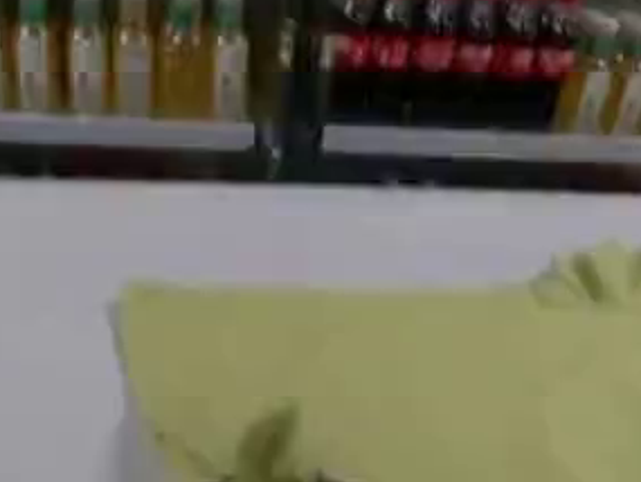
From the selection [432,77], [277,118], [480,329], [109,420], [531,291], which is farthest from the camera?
[432,77]

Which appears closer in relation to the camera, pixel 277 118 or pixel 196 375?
pixel 196 375

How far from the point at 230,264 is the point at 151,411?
0.632ft

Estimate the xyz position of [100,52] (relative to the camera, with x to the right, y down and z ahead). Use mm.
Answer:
(-330, -278, 1105)

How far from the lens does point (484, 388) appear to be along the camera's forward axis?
16.33 inches

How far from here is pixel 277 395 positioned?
380mm

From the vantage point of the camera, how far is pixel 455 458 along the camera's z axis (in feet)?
1.150

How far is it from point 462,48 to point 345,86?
196mm

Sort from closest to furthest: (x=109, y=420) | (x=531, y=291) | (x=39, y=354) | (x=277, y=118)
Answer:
(x=109, y=420) < (x=39, y=354) < (x=531, y=291) < (x=277, y=118)

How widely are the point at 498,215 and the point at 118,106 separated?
668 mm

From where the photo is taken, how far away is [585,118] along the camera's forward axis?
53.01 inches

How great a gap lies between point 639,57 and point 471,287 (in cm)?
94.8

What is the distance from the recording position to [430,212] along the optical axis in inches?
27.03

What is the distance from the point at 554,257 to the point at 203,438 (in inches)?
14.85

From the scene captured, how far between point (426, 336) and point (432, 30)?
0.871 m

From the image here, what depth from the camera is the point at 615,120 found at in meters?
1.362

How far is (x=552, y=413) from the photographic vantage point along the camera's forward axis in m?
0.401

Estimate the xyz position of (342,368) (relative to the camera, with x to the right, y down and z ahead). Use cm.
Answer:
(1.2, 7.1, 41.5)

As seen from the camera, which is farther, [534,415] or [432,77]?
[432,77]

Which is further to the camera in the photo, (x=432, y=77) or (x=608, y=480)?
(x=432, y=77)

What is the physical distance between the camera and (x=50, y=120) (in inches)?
43.01

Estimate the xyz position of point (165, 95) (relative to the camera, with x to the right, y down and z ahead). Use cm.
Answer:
(-24.3, -22.3, 115.8)

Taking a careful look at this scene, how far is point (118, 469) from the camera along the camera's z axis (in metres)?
0.311
